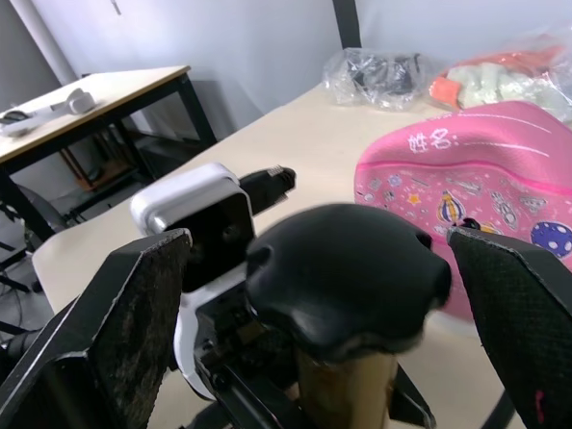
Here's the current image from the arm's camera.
Guess how far the black handle at pixel (x=346, y=278) is from the lens. Answer in millimetres. No need to be exact.

75 mm

Range to the surface at (x=230, y=395) (millimetres)? No need to be exact.

143 mm

How far from the camera would you say the surface at (x=361, y=306) is (millimetres)? No need to be exact.

71 mm

Please determine how far apart the surface at (x=369, y=416) and the surface at (x=381, y=283) are. Answer in millimetres. No need to be exact.

58 mm

what depth is the surface at (x=232, y=194) at
Answer in millimetres. No need to be exact.

166 mm

